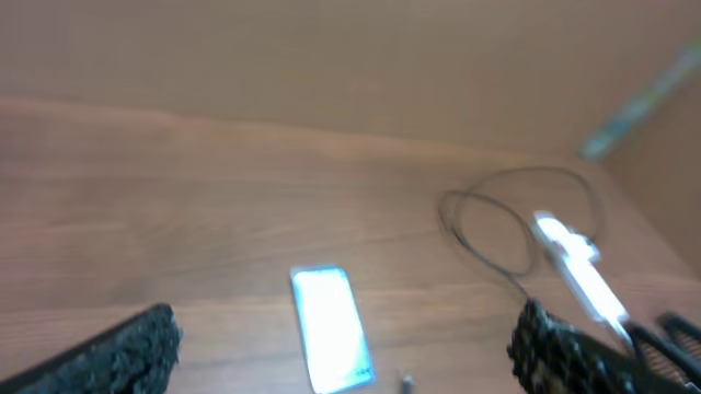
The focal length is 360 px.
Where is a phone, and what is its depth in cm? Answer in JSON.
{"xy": [340, 361], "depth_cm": 44.1}
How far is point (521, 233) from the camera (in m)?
0.711
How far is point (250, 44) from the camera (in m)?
0.573
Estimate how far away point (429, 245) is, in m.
0.614
